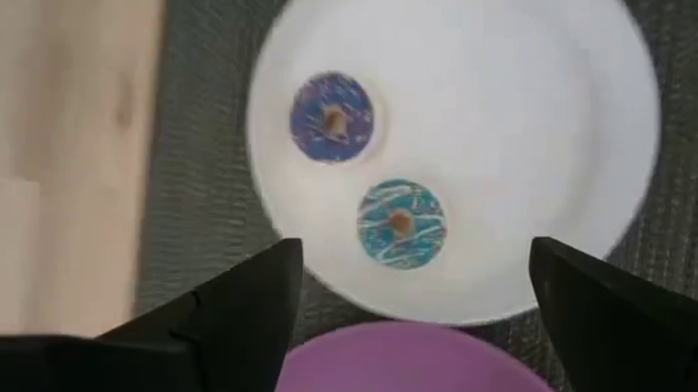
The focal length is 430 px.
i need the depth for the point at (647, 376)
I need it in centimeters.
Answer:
I'd say 6.3 centimeters.
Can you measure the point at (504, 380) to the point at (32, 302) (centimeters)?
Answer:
roughly 28.3 centimeters
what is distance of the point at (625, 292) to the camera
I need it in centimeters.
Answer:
The depth is 7.0 centimeters.
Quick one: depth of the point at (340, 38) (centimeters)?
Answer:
Around 22.7 centimeters.
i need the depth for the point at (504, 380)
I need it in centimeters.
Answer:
It's roughly 20.8 centimeters from the lens.
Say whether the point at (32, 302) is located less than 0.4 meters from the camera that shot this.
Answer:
yes
